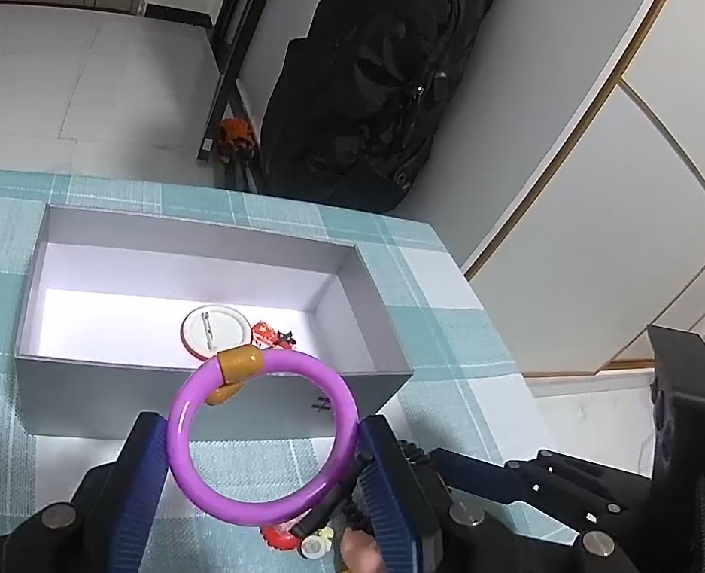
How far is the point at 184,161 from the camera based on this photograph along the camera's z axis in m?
1.138

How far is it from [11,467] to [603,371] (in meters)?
1.361

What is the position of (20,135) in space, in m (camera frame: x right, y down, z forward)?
(-0.827, -0.413, 0.922)

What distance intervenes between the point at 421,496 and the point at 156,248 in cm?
20.3

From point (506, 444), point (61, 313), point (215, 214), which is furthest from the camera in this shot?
point (215, 214)

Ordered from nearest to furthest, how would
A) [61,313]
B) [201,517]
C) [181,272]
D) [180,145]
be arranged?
1. [201,517]
2. [61,313]
3. [181,272]
4. [180,145]

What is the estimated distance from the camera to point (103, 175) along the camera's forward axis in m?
0.961

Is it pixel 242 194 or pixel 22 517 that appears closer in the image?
pixel 22 517

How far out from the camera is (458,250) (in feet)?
1.885

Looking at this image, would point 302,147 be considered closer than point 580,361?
Yes

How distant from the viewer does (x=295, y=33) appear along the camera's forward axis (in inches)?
41.34

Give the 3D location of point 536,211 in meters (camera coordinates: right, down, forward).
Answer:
(0.228, -0.092, 0.532)

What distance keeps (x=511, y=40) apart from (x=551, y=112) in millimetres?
118

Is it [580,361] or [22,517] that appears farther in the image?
[580,361]

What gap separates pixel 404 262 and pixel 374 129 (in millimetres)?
211

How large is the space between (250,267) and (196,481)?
17.5cm

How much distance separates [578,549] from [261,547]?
164 mm

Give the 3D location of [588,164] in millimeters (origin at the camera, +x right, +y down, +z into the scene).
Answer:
(289, -146, 495)

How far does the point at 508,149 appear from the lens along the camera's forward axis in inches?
20.06

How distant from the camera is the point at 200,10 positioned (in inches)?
80.56

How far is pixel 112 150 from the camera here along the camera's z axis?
1.040 metres

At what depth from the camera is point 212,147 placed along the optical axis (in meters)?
1.153

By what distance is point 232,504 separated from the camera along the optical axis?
0.106m
